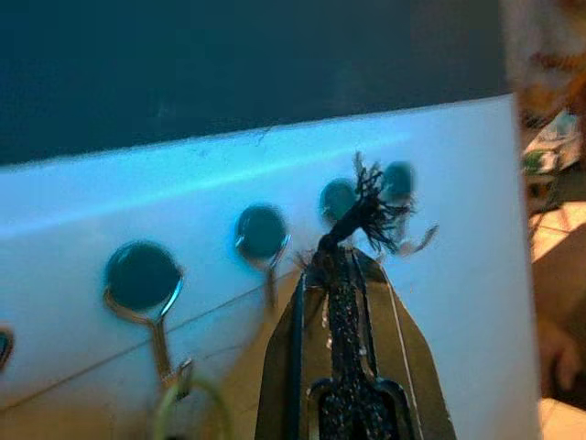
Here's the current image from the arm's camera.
Looking at this photo, what's the depth of the hooks at x=261, y=234? [meters] Just the number.
Answer:
0.126
Determine the additional camera distance of the point at x=409, y=88 over the point at x=134, y=277. [meters] Just the number.
Answer:
0.086
Quick one: depth of the point at x=92, y=207? [meters] Just the number.
Answer:
0.096
For this image, determine the depth of the point at x=88, y=254. [meters] Just the number.
Answer:
0.095
